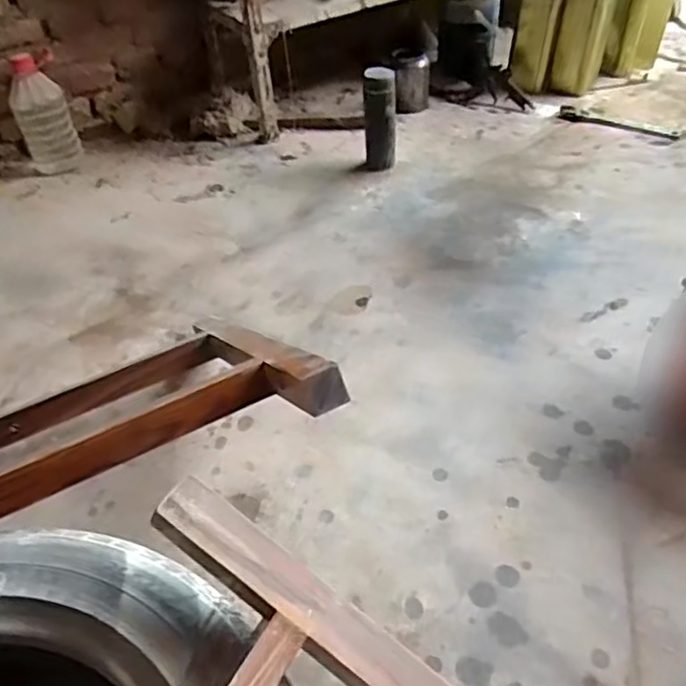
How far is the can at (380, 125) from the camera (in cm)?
140.6
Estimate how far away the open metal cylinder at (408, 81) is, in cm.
163.4
